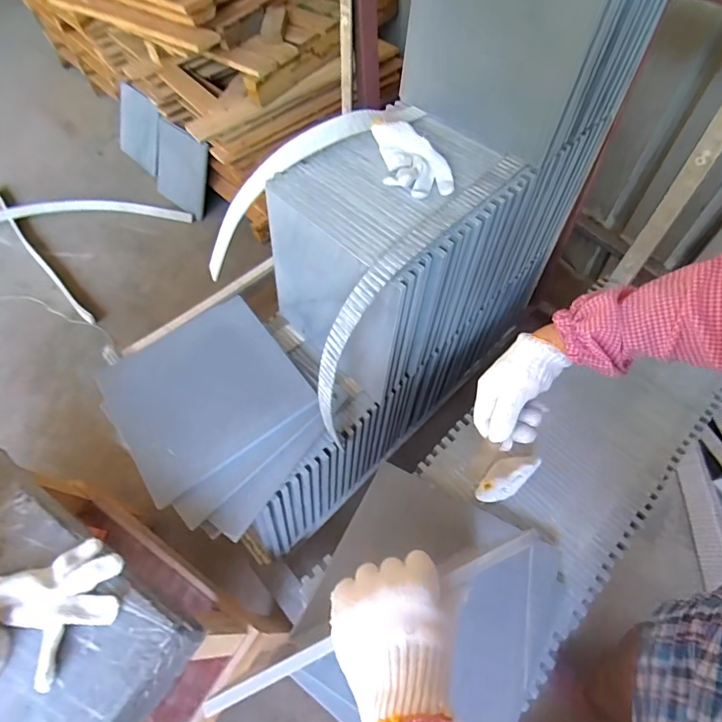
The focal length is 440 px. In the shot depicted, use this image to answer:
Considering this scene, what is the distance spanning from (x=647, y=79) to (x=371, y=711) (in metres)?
1.34

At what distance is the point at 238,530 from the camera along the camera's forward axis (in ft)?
2.40

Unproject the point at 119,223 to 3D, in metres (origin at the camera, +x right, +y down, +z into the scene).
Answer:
(-1.031, -0.594, 1.912)

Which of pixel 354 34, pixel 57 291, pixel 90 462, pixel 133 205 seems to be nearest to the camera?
pixel 354 34

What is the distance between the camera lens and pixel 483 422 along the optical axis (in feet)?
1.67

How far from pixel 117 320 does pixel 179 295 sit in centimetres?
22.9

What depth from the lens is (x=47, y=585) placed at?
1.862 ft

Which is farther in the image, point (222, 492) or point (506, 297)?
point (506, 297)

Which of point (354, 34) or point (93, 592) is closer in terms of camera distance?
point (93, 592)

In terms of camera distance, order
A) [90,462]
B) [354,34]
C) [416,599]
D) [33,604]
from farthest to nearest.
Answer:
[90,462]
[354,34]
[33,604]
[416,599]

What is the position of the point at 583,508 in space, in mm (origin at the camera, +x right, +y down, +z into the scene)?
(367, 240, 724)

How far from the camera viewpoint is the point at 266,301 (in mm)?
1473

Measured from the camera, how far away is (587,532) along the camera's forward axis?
70.9 cm

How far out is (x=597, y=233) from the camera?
1.41m

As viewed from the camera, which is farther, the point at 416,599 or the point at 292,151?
the point at 292,151

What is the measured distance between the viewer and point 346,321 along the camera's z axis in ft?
2.02

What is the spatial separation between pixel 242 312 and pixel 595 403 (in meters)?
0.69

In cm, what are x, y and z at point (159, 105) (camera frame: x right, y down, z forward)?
(-80.4, -102.8, 174.6)

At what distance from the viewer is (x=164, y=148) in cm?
190.6

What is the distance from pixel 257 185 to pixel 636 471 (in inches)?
33.00

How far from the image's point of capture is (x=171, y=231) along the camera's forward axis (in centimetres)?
189.6

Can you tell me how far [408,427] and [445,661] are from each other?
797mm

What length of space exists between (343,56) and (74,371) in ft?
4.28
